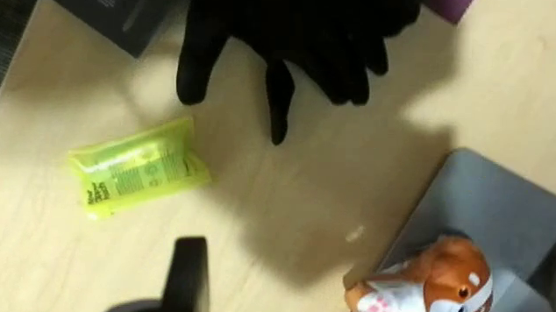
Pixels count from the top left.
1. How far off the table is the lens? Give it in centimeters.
approximately 47.5 centimetres
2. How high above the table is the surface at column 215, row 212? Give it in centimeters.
approximately 0.0 centimetres
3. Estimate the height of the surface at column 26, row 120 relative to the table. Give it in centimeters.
approximately 0.0 centimetres
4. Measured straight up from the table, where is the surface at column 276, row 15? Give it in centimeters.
approximately 3.8 centimetres
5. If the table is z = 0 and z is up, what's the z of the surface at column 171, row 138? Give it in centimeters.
approximately 1.8 centimetres
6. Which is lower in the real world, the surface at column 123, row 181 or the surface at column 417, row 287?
the surface at column 123, row 181
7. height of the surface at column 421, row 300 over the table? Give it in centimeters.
approximately 7.2 centimetres
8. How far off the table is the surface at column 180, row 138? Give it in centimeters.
approximately 1.5 centimetres
